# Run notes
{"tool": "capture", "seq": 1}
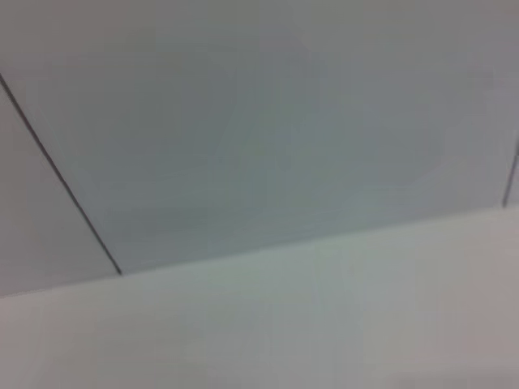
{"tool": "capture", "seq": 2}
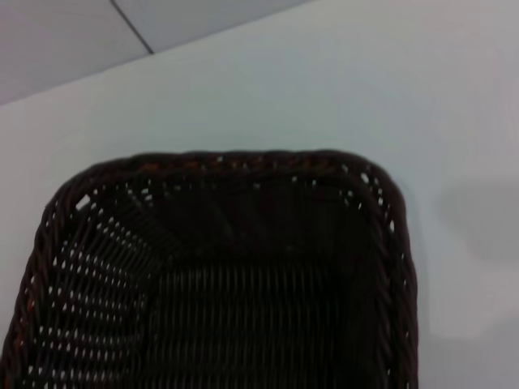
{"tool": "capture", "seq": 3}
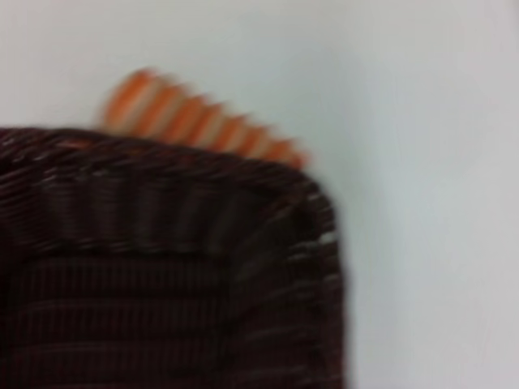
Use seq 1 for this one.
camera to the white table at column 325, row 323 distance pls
~45.3 centimetres

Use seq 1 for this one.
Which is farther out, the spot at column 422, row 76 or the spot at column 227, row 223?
the spot at column 227, row 223

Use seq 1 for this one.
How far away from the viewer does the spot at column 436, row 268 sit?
~47.8 centimetres

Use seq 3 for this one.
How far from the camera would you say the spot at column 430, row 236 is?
~37.4 centimetres

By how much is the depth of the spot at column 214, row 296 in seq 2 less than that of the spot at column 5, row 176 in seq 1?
6.7 centimetres

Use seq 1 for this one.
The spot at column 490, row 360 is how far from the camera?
~40.5 centimetres

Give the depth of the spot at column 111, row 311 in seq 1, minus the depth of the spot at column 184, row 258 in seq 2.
13.3 centimetres

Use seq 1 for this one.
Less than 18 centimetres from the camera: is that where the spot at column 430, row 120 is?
no

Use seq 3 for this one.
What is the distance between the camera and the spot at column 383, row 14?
~40.8 centimetres

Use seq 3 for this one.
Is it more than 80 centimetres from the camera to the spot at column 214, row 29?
no

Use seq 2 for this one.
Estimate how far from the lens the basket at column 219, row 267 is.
~35.8 centimetres

